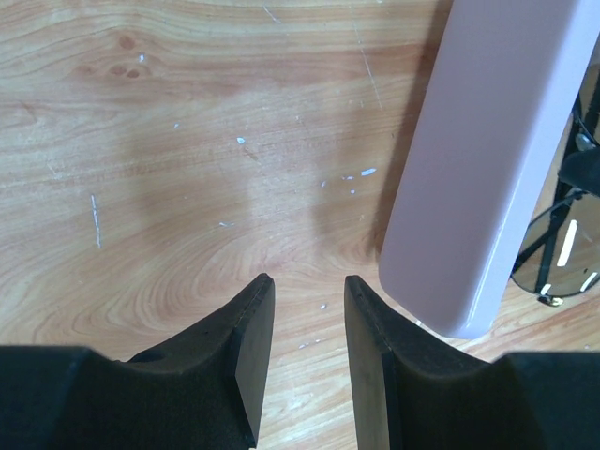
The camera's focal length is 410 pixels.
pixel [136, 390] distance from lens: 4.2 cm
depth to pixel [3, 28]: 14.3 cm
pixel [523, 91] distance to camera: 14.2 cm
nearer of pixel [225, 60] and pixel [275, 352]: pixel [225, 60]
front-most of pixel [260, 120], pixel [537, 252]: pixel [260, 120]
